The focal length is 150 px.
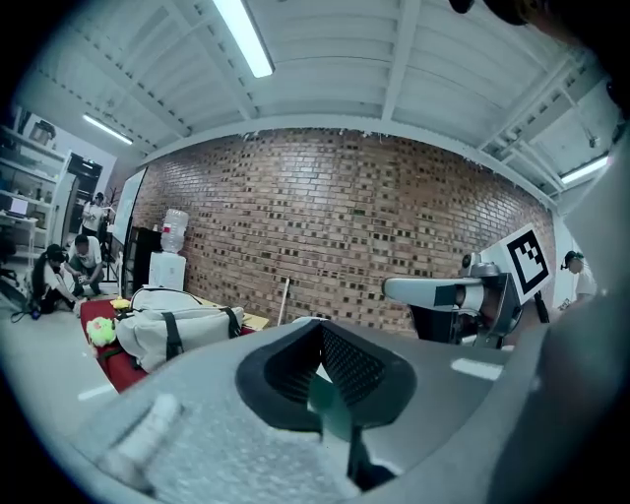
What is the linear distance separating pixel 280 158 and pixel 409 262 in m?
1.544

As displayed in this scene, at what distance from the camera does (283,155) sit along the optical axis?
135.6cm

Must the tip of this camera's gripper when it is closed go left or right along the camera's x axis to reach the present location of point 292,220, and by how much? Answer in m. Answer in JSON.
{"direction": "left", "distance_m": 0.217}

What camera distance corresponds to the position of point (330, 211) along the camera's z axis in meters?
1.233

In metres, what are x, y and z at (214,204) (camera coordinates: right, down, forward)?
(-1.132, -0.479, 1.416)

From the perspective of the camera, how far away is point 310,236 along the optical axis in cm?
123.4

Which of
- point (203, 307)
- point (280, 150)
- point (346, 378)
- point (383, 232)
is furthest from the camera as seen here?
point (280, 150)

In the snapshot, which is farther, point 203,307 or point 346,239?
point 346,239

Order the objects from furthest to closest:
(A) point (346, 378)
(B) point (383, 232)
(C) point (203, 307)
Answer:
1. (B) point (383, 232)
2. (C) point (203, 307)
3. (A) point (346, 378)

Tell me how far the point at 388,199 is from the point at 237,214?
141.3 cm

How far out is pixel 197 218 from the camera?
1.436 m

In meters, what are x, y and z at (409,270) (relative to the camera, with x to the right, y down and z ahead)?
(0.763, 0.186, 1.096)

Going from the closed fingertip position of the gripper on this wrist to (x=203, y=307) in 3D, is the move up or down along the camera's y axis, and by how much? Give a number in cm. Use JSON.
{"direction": "down", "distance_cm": 11.9}

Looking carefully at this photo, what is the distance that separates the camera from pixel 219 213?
1393 mm

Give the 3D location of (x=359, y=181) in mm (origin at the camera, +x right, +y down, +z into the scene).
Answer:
(379, -584, 1224)

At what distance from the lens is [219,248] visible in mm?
1350

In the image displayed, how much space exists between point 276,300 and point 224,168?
61.86 inches

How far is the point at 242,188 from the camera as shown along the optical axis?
137.9 centimetres

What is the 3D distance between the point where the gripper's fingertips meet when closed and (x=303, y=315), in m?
1.195

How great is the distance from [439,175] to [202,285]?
8.798 ft

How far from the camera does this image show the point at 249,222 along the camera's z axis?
4.351 ft

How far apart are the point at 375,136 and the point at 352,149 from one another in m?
0.312

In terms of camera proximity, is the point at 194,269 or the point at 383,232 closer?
the point at 383,232

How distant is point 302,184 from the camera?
129.2cm

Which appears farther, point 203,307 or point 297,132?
point 297,132

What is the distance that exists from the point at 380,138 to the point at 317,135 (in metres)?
0.649

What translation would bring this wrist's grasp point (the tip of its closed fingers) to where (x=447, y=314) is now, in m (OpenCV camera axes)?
(0.140, 0.023, 0.018)
